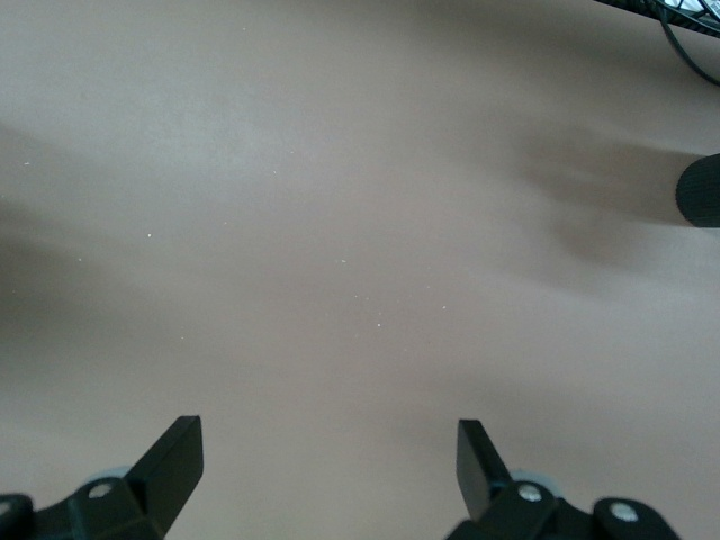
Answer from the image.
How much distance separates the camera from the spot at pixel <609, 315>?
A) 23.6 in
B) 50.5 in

A

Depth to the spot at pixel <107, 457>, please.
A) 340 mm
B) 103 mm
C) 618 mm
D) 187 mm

C

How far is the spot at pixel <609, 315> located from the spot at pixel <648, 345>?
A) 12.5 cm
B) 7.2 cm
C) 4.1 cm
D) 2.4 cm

B

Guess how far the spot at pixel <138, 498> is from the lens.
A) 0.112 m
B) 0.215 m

A

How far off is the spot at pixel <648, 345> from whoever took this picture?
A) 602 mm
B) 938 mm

A

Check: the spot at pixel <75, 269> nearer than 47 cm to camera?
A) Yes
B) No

B

